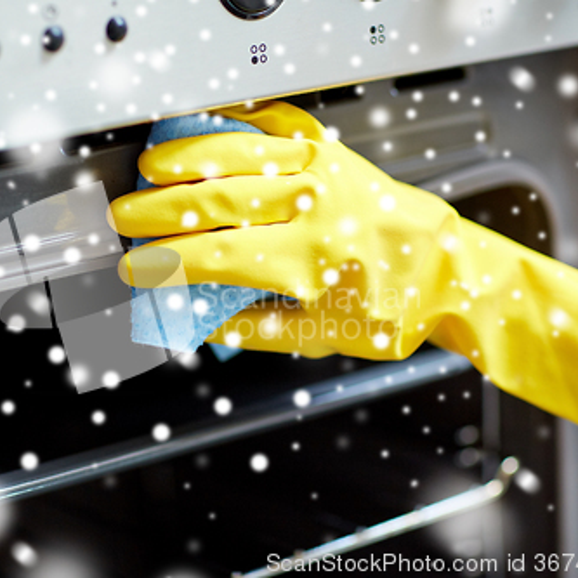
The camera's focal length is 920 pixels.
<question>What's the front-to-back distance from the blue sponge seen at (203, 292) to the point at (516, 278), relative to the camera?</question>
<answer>92 mm</answer>
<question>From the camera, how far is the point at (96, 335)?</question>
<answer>550 mm</answer>
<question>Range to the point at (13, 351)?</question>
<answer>632 mm</answer>
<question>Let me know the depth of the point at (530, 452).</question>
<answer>749 mm</answer>
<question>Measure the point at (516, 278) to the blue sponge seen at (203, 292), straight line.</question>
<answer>228 mm</answer>
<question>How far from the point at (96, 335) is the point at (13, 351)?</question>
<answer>106 mm</answer>
